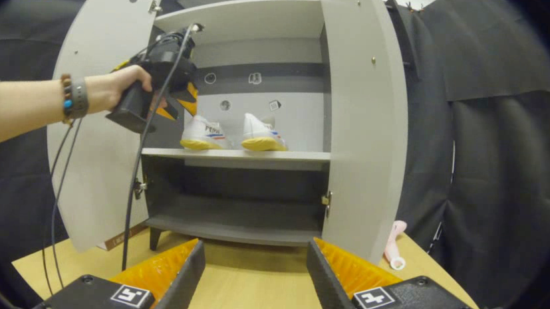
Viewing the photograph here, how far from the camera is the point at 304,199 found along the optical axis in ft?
2.253

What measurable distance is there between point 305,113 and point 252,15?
0.386 metres

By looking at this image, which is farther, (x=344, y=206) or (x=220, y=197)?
(x=220, y=197)

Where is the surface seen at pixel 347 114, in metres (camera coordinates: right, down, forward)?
(0.109, -0.067, 0.301)

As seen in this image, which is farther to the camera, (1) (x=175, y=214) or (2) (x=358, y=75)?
(1) (x=175, y=214)

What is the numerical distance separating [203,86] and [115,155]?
1.439 feet

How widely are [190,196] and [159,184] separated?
0.152 meters

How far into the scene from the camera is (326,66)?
0.553 meters

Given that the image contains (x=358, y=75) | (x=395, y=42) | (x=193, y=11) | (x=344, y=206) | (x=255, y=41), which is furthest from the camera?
(x=255, y=41)

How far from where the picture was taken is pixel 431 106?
2.547ft

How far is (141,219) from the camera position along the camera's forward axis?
17.42 inches

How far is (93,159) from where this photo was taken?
0.307m

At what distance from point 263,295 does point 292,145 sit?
50.4 cm

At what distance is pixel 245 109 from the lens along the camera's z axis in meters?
0.693

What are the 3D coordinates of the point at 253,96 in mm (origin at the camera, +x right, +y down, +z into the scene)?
(-70, -222, 685)

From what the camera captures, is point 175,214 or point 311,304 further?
point 175,214

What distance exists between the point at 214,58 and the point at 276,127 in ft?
1.202

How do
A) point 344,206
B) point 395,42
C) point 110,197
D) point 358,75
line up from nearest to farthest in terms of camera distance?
point 395,42 → point 358,75 → point 344,206 → point 110,197

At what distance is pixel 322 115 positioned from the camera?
2.190ft

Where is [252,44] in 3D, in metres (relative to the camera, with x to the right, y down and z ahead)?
(-0.071, -0.445, 0.661)

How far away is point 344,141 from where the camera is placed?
1.049 ft

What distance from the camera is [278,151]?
17.15 inches

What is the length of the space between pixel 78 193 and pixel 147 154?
0.231 m
